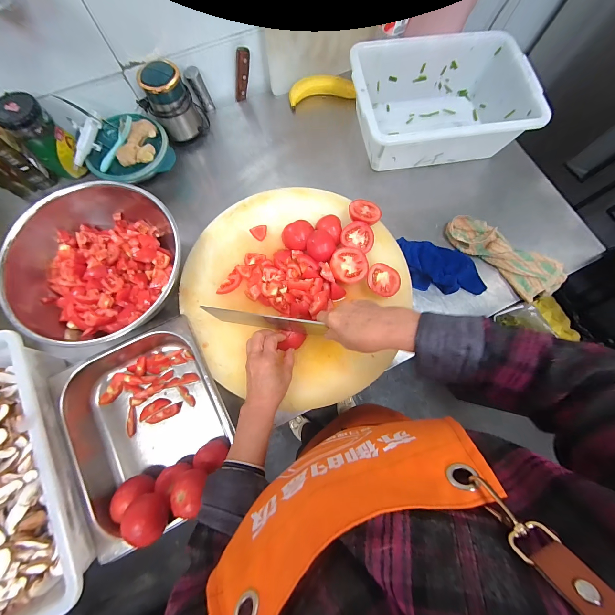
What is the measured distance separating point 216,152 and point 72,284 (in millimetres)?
472

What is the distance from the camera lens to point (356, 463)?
0.794 ft

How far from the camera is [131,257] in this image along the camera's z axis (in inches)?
21.55

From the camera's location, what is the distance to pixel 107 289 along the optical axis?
503 mm

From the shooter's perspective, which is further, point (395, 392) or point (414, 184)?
point (395, 392)

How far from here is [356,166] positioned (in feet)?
2.28

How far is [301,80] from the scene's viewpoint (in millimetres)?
708

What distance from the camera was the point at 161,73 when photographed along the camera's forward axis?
1.889ft

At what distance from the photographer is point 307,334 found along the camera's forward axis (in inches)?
20.20

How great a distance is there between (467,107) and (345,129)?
344mm

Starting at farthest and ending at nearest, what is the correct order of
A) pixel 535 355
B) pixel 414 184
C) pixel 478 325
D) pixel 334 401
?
1. pixel 414 184
2. pixel 334 401
3. pixel 478 325
4. pixel 535 355

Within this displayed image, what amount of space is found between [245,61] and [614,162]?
132.3 centimetres

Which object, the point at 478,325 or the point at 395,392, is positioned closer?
the point at 478,325

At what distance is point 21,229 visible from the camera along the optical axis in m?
0.49

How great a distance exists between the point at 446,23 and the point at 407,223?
49.9cm

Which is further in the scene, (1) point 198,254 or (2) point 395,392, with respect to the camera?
(2) point 395,392

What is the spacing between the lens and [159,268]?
55.7 cm

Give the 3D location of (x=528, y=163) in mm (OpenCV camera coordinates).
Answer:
(542, -354, 661)

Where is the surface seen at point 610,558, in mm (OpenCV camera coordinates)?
(156, 129, 139)

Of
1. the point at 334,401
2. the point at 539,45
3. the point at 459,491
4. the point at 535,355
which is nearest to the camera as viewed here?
the point at 459,491

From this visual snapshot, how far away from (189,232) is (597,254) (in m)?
0.94

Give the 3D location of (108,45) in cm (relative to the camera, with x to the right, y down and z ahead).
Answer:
(-39.6, -52.3, 53.6)

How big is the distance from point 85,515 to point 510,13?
1711mm
